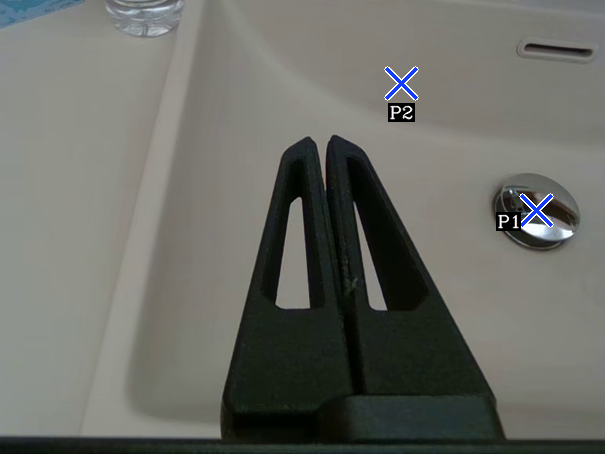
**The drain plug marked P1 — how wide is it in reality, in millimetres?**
67

